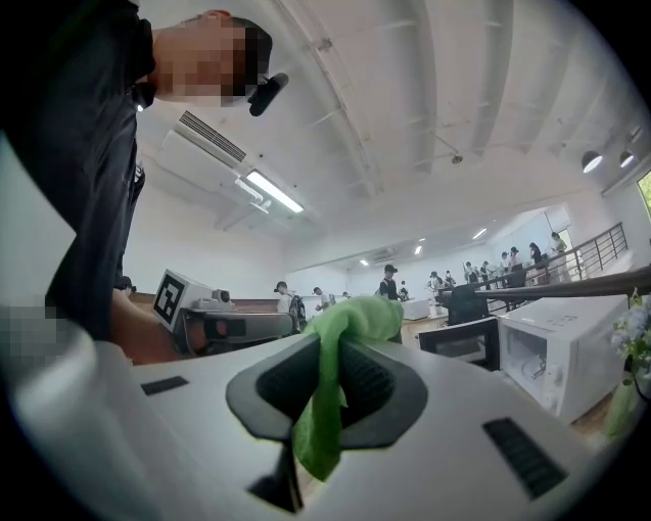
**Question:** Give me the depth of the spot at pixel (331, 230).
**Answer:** ~3.63 m

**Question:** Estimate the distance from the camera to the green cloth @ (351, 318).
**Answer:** ~0.10 m

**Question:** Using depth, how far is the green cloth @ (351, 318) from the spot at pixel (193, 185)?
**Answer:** ~3.06 m

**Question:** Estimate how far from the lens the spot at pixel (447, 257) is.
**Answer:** ~3.56 m

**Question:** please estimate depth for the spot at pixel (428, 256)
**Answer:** ~3.78 m

